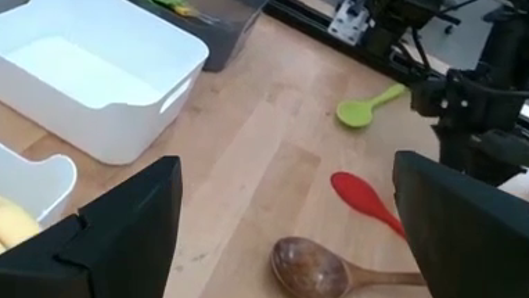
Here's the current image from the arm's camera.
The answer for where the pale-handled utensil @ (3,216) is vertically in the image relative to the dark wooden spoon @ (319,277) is up.
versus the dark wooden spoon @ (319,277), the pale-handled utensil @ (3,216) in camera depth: closer
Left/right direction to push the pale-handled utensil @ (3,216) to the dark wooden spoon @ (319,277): right.
